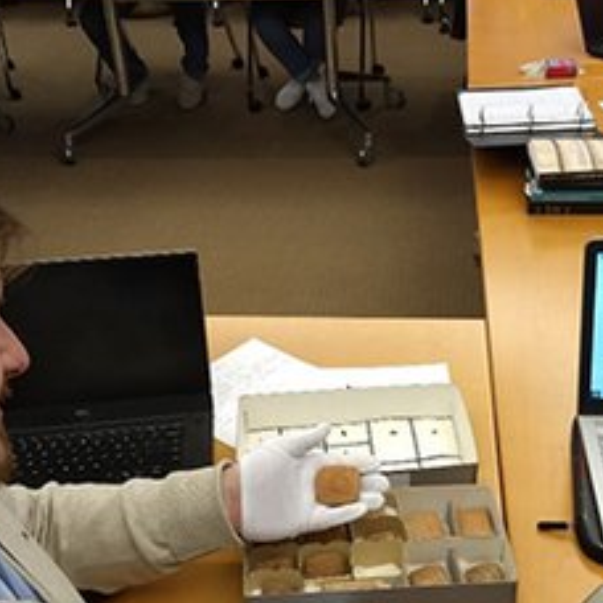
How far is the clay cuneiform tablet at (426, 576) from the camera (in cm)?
115.2
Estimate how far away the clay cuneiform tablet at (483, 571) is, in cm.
114.7
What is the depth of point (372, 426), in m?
1.391
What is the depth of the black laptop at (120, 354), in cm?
139.0
